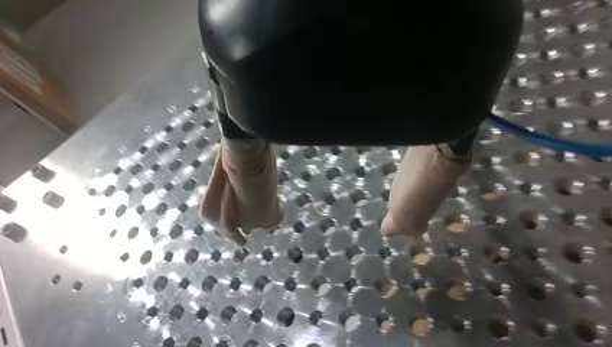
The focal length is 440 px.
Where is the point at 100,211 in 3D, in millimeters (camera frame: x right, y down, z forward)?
(-125, 15, 261)

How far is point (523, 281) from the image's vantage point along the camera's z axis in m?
0.17

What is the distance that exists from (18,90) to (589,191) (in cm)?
146.0

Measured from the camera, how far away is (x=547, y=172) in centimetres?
18.1

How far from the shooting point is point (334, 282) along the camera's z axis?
190 mm

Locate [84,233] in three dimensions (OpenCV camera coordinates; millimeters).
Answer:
(-132, 27, 256)

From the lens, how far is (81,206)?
10.59 inches

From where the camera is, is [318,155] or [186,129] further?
[186,129]

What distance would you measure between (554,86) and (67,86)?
1809 mm

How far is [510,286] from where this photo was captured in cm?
16.5

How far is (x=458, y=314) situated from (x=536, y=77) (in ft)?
0.38

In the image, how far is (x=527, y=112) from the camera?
197 mm

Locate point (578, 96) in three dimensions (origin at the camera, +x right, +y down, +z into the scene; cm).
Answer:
(11.7, -4.0, 19.2)

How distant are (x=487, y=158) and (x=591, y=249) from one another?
5.4cm

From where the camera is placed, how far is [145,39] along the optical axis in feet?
5.37

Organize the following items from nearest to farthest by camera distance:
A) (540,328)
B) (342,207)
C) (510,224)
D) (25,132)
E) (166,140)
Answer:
(540,328) → (510,224) → (342,207) → (166,140) → (25,132)

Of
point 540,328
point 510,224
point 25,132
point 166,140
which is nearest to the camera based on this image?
point 540,328

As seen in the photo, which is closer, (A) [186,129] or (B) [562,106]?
(B) [562,106]

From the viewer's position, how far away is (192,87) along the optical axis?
0.29m

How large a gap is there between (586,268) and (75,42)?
2052 mm

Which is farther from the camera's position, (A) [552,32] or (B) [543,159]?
(A) [552,32]

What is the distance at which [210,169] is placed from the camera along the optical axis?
247mm

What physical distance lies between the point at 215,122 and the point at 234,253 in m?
0.09
